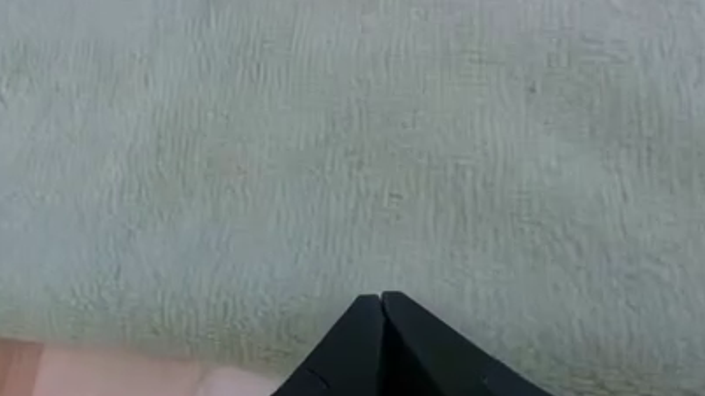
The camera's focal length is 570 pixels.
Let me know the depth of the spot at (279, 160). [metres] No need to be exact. 0.14
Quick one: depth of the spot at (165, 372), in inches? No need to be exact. 5
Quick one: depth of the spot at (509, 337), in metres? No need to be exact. 0.12
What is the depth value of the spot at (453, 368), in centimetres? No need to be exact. 7
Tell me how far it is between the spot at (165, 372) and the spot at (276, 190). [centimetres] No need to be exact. 5
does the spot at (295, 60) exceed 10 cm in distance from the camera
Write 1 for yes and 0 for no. 1
